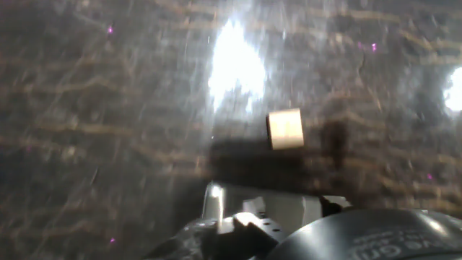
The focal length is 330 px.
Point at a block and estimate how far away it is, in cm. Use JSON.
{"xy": [286, 129], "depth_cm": 31.4}
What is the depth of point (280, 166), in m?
0.343
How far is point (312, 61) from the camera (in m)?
0.336
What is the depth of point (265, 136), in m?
0.340
